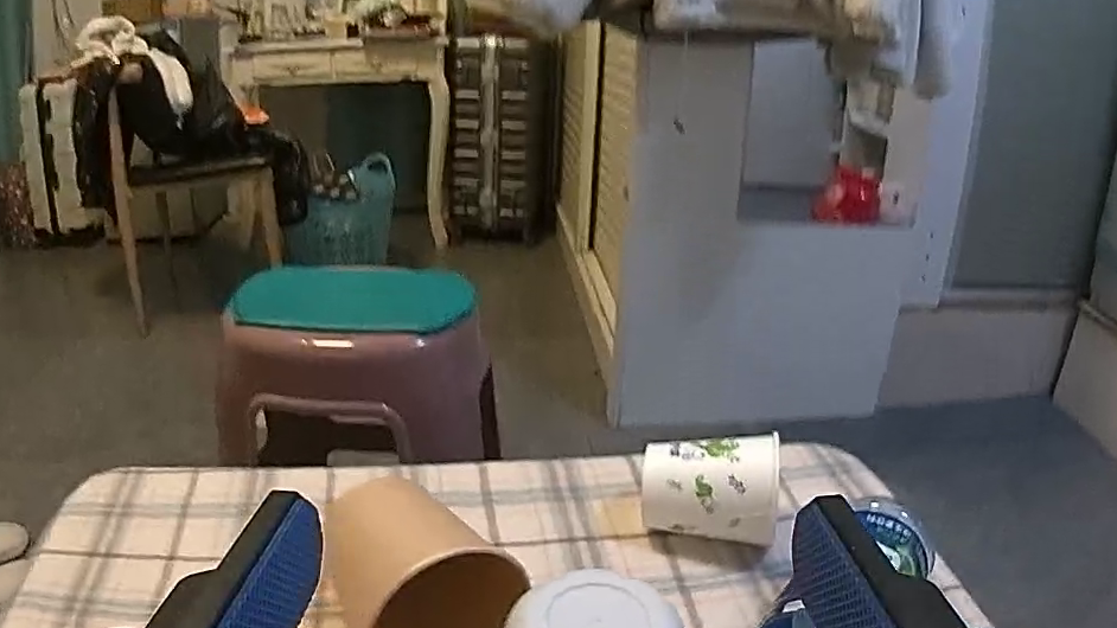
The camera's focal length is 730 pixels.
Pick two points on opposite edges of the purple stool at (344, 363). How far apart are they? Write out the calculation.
Physical span ≈ 33.1 cm
Edge pixels: (219, 365), (489, 361)
Span in pixels = √((489 - 219)² + (365 - 361)²) = 270 px
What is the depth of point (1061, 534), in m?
1.114
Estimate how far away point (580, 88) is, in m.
2.159
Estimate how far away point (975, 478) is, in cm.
130.2
